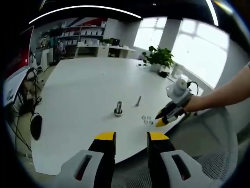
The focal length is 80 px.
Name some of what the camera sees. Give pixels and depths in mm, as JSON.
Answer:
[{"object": "potted plant", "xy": [158, 61], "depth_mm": 911}]

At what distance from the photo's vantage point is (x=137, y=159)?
215mm

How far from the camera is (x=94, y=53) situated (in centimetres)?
346.9

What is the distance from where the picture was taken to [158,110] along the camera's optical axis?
434mm

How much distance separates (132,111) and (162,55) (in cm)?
83.1

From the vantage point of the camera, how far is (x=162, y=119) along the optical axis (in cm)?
29.0

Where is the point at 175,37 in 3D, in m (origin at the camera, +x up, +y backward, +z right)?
(1.976, -1.964, 1.518)

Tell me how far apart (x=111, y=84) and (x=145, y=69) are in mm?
648

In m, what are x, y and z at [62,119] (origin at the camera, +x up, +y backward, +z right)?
(-0.097, -0.239, -0.276)

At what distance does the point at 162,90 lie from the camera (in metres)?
0.65

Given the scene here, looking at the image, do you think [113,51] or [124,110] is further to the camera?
[113,51]

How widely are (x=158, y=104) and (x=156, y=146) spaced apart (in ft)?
1.43

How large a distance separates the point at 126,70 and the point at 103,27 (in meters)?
4.97

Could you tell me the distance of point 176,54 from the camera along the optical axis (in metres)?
2.21

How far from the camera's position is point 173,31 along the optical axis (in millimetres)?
1954

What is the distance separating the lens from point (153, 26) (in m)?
2.60

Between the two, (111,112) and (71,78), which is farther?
(71,78)
